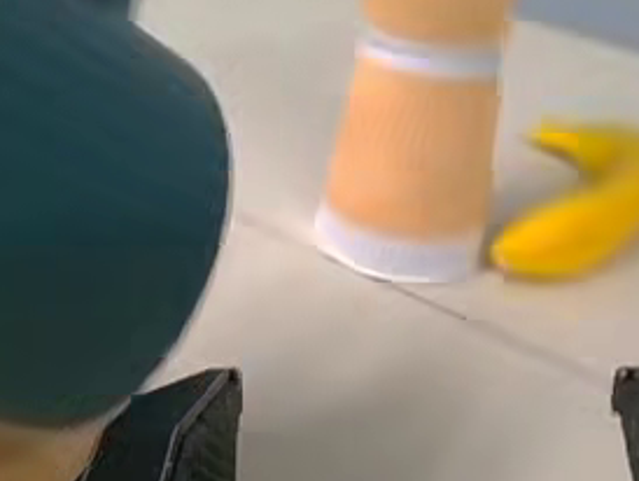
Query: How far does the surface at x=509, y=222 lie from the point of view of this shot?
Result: Around 38.7 centimeters.
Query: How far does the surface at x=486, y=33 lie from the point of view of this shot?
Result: Around 31.3 centimeters.
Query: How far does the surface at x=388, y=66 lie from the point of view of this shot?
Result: Around 31.6 centimeters.
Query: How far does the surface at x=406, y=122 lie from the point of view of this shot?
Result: Around 32.3 centimeters.
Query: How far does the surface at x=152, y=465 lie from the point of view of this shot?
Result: Around 7.1 centimeters.
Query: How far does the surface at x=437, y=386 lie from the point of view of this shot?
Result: Around 29.9 centimeters.
